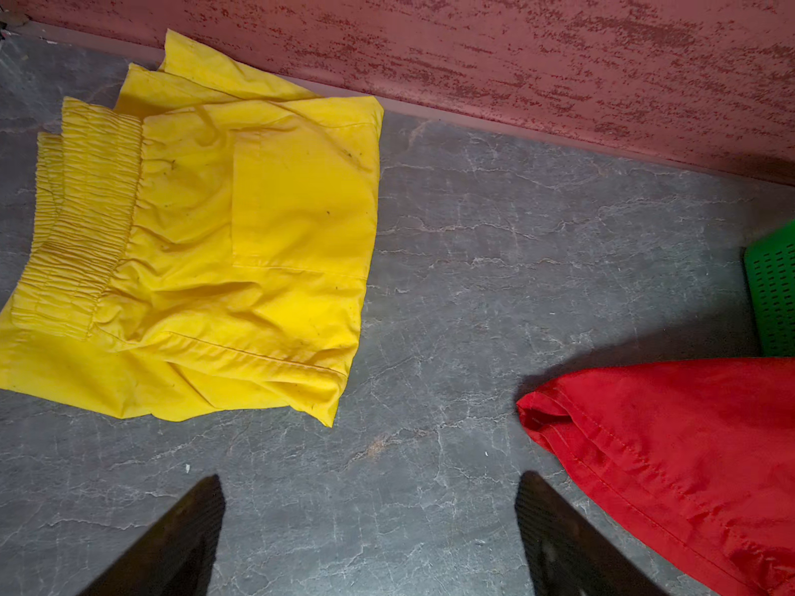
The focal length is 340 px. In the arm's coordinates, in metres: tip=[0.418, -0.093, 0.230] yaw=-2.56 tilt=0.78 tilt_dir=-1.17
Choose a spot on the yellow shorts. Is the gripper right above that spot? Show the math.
Yellow shorts: pixel (183, 306)
Spot straight below the gripper: (321, 437)
Error right in the picture ≈ -0.114 m
Error up in the picture ≈ 0.096 m
Picture right, in the arm's axes = (cos(yaw), sin(yaw)) = (cos(-2.56), sin(-2.56)) = (-0.836, -0.549)
Picture up, in the arm's axes = (-sin(yaw), cos(yaw)) = (0.549, -0.836)
Move = error right × picture right + error up × picture up = -0.114 × (-0.836, -0.549) + 0.096 × (0.549, -0.836) = (0.148, -0.018) m
Target = tip + move = (0.418, -0.093) + (0.148, -0.018) = (0.566, -0.111) m
Length of the move = √(0.148² + (-0.018)²) = 0.149 m
Lined up (within 0.02 m)? 0.149 ≥ 0.02, so no
